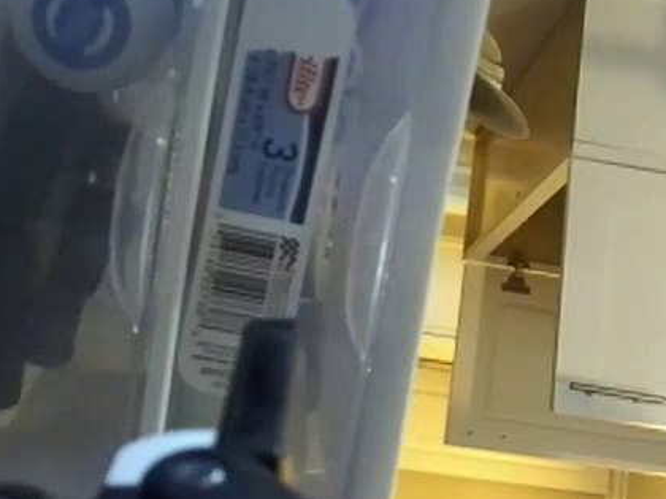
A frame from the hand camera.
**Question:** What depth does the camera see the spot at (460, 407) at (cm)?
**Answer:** It's roughly 251.4 centimetres from the lens.

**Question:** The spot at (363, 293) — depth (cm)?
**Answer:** Close to 27.5 centimetres.

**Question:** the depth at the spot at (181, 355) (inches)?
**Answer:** Close to 11.0 inches.

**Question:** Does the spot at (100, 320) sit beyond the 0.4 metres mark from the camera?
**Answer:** No

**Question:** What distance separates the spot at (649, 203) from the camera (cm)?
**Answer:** 181.5 centimetres, roughly.

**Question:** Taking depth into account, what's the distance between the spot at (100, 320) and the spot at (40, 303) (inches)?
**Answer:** It's about 0.6 inches.

